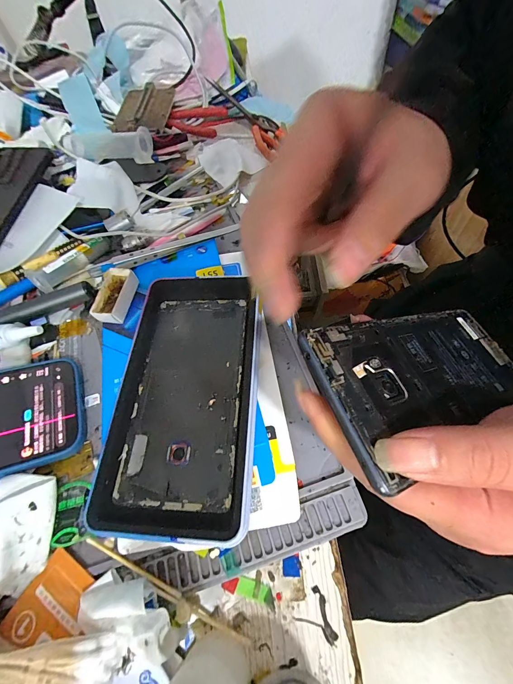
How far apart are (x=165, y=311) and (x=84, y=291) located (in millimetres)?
90

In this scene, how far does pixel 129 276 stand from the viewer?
0.828 feet

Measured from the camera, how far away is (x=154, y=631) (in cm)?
14.8

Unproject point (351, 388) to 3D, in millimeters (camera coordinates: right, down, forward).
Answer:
(42, 20, 125)

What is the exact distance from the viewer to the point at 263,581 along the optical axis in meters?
0.170

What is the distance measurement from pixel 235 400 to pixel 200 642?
0.432ft

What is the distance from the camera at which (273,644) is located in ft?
0.515

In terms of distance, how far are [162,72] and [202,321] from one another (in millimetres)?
473

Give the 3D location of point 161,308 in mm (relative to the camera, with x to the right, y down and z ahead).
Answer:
(-81, -28, 242)

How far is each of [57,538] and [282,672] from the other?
153 millimetres

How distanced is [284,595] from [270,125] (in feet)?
1.751

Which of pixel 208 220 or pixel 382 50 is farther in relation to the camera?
pixel 382 50

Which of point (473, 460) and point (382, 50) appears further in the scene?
point (382, 50)

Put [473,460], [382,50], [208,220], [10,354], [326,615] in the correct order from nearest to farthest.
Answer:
[473,460] → [326,615] → [10,354] → [208,220] → [382,50]

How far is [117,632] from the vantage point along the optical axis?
15.0cm

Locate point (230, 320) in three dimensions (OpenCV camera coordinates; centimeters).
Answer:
(-2.1, -1.7, 23.0)

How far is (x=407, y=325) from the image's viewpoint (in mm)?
174

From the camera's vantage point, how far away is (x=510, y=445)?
102 millimetres

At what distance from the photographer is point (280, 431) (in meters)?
0.197

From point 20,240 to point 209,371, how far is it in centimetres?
25.2

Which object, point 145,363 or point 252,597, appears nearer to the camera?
point 252,597

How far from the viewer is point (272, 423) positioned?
0.201 meters

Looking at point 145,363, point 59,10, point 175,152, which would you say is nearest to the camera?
point 145,363
